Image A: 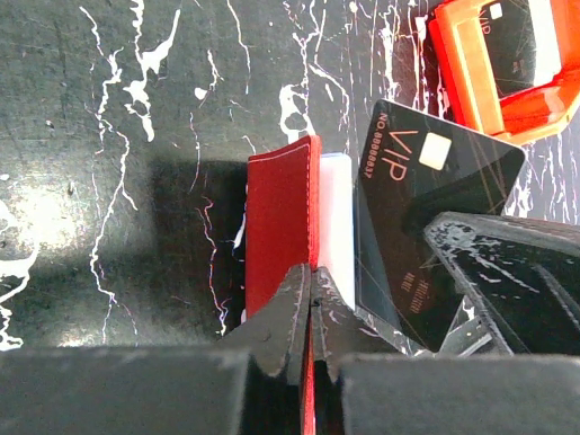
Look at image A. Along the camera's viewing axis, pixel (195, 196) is 21.6 centimetres out.
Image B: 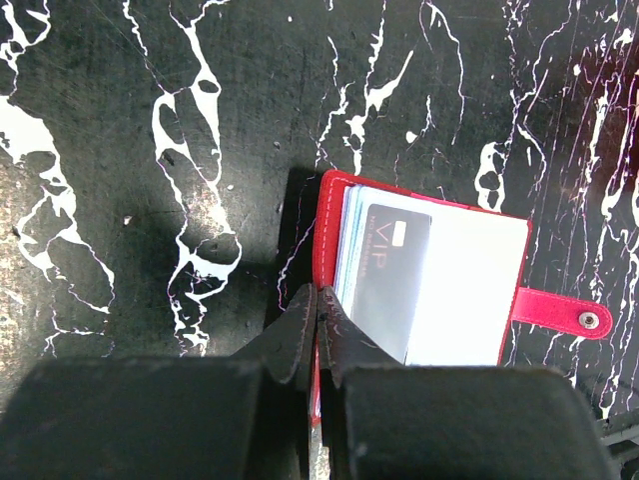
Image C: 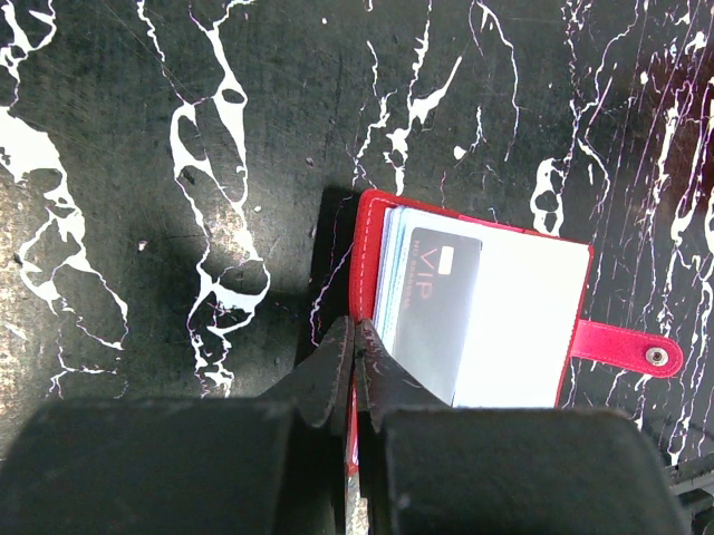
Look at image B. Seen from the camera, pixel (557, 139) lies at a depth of 24.1 centimetres.
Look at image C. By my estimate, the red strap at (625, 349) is 22.9 centimetres from the camera.
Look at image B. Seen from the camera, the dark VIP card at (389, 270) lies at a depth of 17.6 centimetres.
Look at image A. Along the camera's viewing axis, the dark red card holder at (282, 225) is 16.3 centimetres out.
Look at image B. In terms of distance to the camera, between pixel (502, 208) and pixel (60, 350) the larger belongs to pixel (502, 208).
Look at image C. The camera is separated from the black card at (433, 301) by 17.3 centimetres.
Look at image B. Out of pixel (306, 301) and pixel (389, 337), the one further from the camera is pixel (389, 337).
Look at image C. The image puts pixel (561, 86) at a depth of 21.1 centimetres.
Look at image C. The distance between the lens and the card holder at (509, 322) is 20.5 centimetres.
